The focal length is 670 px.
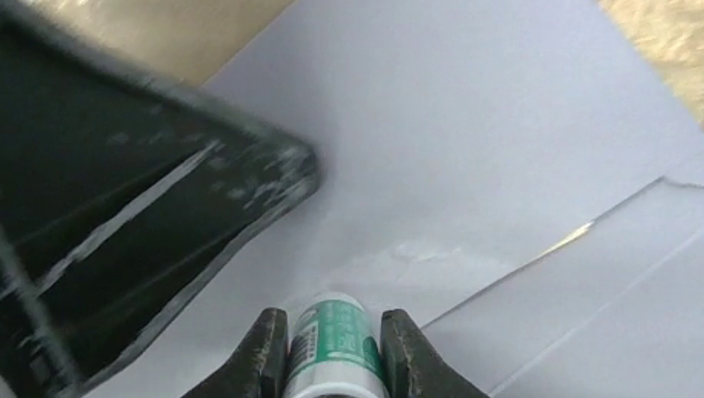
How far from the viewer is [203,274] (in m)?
0.141

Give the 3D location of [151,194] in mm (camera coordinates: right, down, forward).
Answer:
(-39, -1, 130)

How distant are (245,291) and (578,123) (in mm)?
96

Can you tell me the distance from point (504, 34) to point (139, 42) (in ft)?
0.313

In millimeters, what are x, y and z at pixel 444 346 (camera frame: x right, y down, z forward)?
(24, 39, 173)

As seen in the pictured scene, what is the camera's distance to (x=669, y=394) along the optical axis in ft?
0.550

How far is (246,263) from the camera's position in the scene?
177mm

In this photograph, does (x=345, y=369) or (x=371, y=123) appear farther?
(x=371, y=123)

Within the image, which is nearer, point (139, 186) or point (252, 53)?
point (139, 186)

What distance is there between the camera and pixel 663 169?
0.551 ft

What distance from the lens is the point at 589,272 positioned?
169mm

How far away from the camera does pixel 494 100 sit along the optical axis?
0.172m

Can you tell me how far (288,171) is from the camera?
157 mm

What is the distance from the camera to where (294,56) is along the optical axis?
0.176 metres

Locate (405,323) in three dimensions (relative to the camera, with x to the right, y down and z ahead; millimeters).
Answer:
(12, 28, 147)

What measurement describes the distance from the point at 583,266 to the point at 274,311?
79mm

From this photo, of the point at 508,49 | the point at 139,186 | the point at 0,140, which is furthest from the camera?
the point at 508,49

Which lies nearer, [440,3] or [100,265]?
[100,265]

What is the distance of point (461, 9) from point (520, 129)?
34mm

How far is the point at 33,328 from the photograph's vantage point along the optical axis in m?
0.106

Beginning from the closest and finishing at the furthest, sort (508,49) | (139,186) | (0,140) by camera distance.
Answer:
(0,140) < (139,186) < (508,49)

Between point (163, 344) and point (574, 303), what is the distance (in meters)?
0.109

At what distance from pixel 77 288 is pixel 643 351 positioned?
5.33 inches
